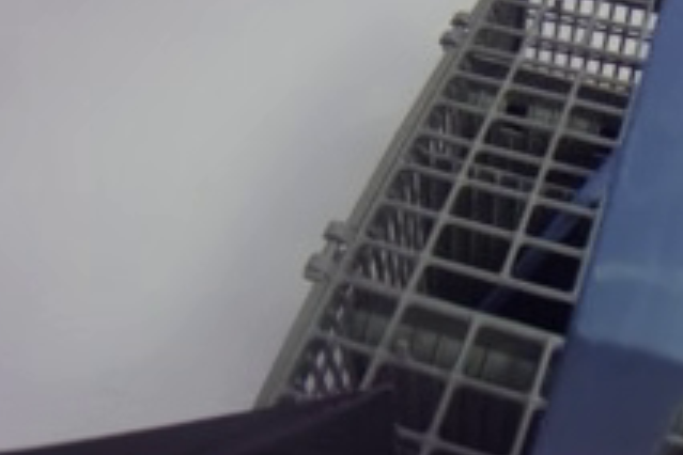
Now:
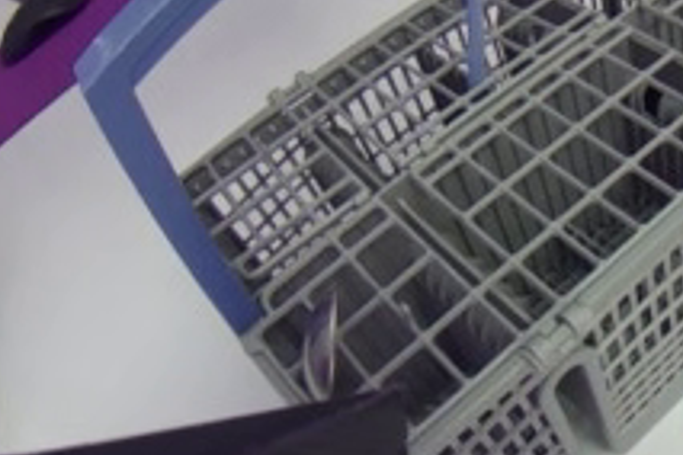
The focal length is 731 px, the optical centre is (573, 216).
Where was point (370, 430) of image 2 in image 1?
on the gripper
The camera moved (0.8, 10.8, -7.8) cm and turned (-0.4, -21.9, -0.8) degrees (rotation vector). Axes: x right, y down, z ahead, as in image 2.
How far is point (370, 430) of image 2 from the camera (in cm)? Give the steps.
In image 1: it moves with the camera, so can't triangulate
Depth by eye: about 10.2 cm
